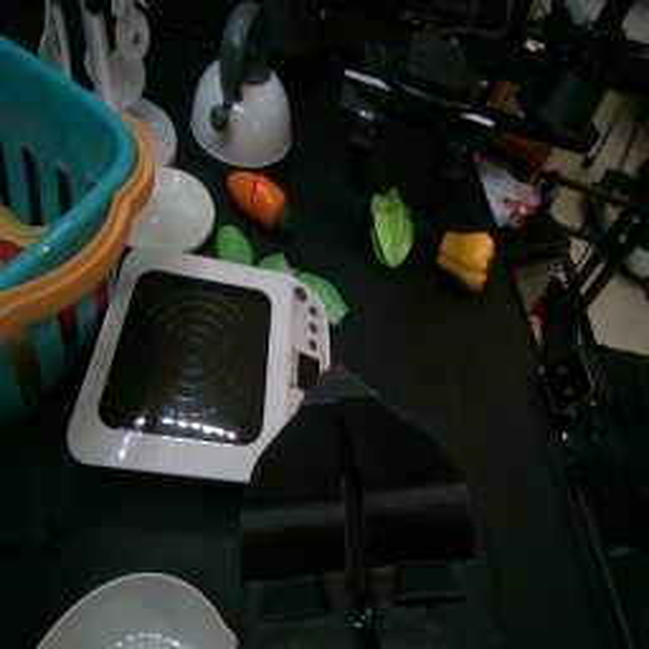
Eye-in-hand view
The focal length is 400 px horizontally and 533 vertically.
From the lens, the white scale at x=191, y=358 is about 291 mm away.
The depth of the white bowl at x=128, y=612 is 215 mm.
Seen from the camera, the white kettle at x=249, y=89 lies at a depth of 427 mm.
Straight-line distance, the white bowl at x=128, y=612 to the white kettle at x=249, y=89: 376 mm.
The Euclidean distance from the white scale at x=191, y=358 to the surface at x=204, y=269 measures 67 mm.
